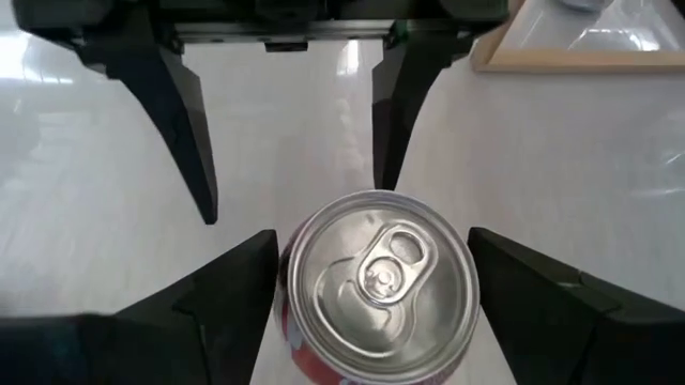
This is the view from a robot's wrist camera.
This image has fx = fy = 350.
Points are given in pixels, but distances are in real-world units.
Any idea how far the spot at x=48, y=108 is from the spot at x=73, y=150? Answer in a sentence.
In the real scene, the spot at x=48, y=108 and the spot at x=73, y=150 are separated by 4.7cm, point to point.

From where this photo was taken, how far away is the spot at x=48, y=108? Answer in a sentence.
The camera sees the spot at x=48, y=108 at a depth of 25.7cm.

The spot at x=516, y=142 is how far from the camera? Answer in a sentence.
The spot at x=516, y=142 has a depth from the camera of 26.8cm.

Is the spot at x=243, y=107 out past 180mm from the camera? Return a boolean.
true

